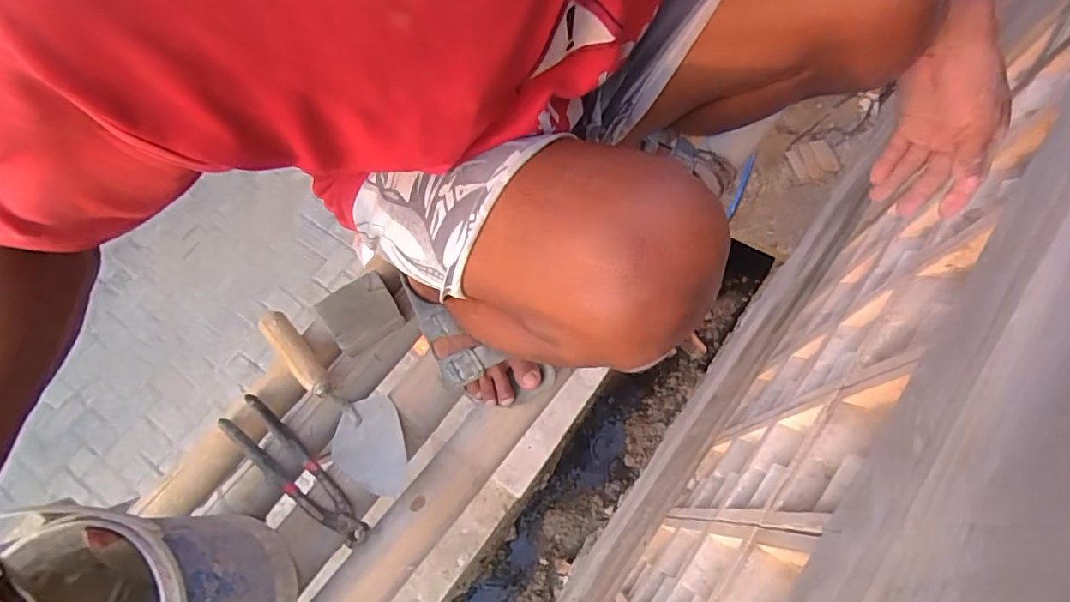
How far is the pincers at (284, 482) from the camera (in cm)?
60.7
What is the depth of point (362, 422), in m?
0.58
